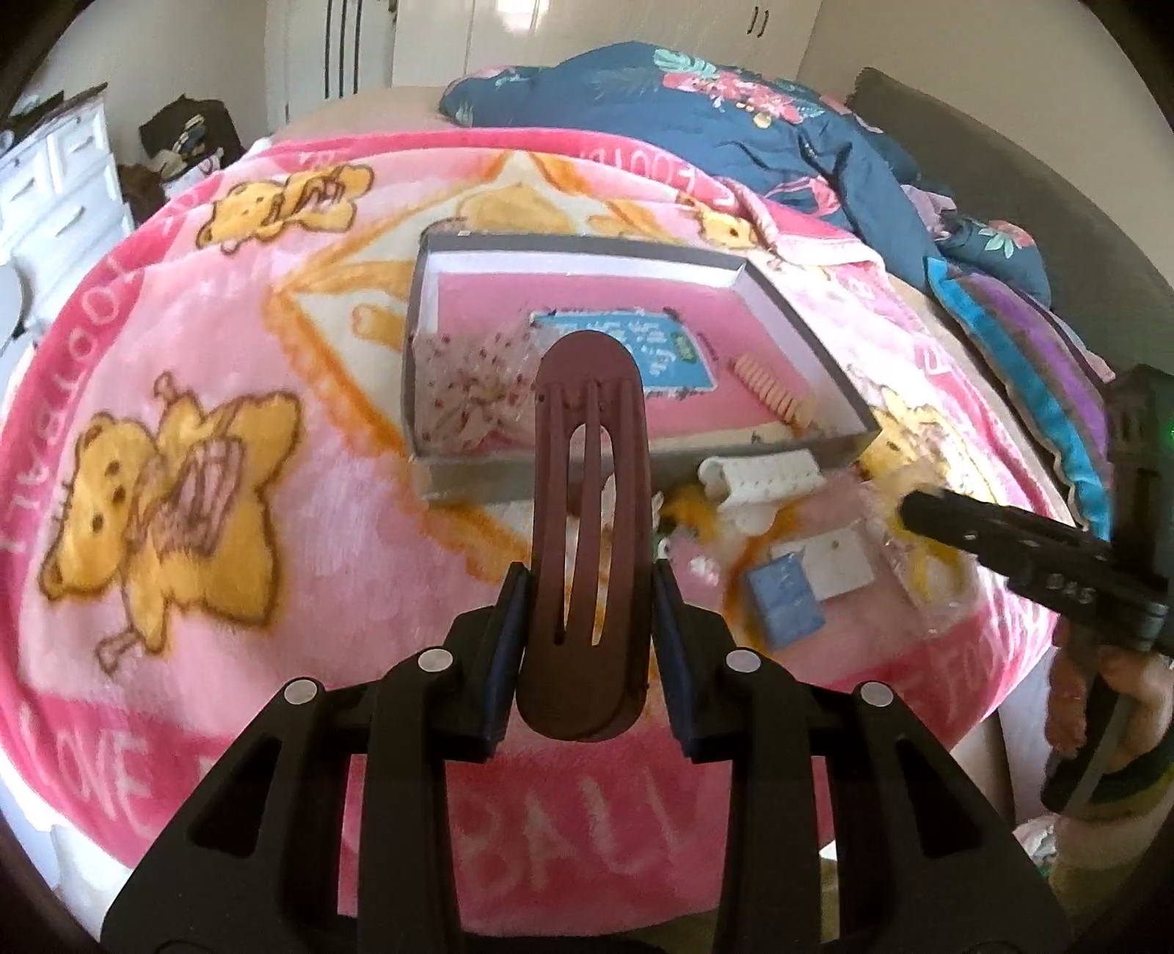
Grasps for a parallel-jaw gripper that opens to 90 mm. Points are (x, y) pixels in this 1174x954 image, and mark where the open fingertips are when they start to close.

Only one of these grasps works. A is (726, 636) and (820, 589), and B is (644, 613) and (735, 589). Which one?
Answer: A

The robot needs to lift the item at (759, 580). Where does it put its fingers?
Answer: [[712, 574], [830, 633]]

